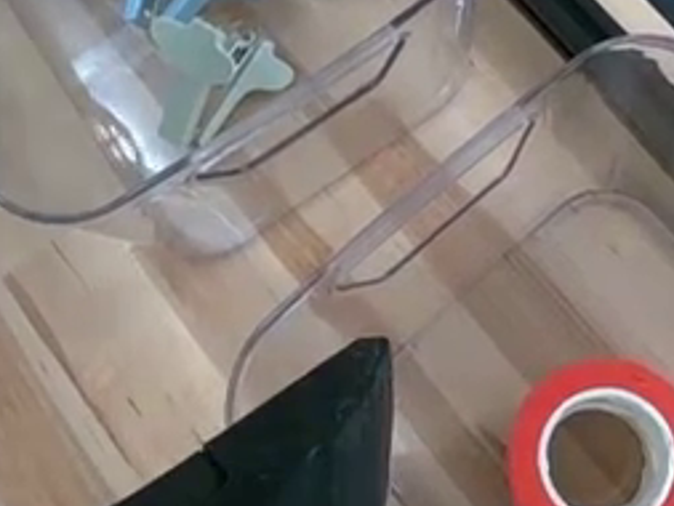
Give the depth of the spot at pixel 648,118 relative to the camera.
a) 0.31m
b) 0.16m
a
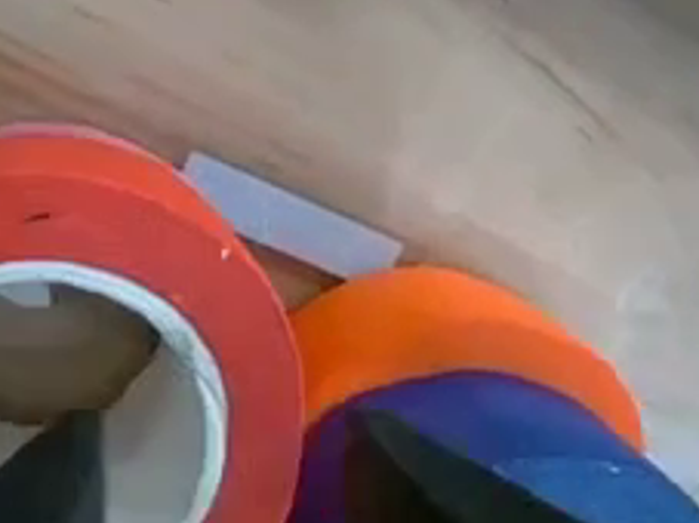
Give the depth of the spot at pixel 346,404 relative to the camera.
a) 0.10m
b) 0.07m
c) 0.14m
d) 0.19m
c
